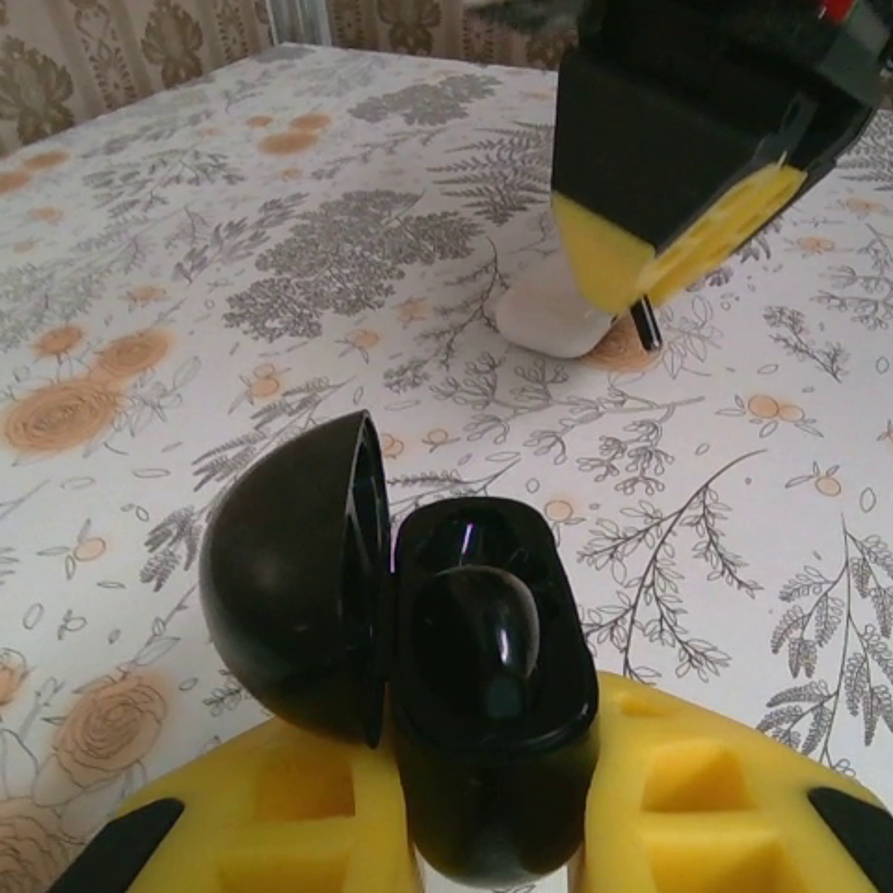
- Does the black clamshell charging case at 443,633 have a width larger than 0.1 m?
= No.
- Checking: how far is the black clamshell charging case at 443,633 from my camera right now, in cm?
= 7
